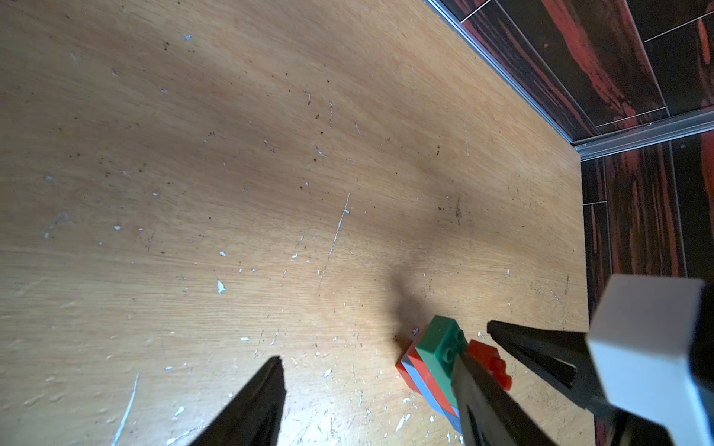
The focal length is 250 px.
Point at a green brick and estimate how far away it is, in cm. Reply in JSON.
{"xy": [442, 342], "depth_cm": 18.7}
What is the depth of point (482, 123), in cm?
39.6
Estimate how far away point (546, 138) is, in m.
0.552
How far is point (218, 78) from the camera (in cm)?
18.3
